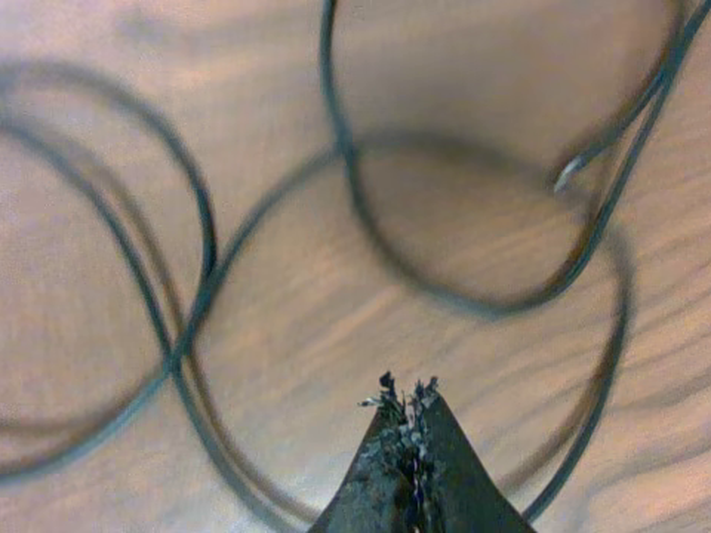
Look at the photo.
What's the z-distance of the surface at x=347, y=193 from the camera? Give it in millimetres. Around 210 millimetres.
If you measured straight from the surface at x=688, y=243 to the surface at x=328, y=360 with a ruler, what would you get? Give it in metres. roughly 0.159 metres
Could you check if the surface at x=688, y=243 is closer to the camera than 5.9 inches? no
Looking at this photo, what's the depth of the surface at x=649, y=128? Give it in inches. 7.8 inches.
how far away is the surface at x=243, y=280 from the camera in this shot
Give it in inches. The surface at x=243, y=280 sits about 8.2 inches away.
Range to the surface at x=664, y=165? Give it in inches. The camera is 7.7 inches from the surface at x=664, y=165.
